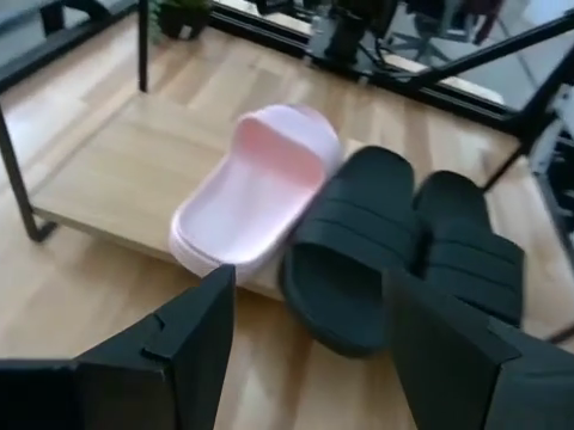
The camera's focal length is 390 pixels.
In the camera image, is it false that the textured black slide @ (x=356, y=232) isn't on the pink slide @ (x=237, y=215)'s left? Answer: no
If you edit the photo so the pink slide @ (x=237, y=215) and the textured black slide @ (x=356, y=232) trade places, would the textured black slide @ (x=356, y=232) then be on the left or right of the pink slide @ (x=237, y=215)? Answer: left
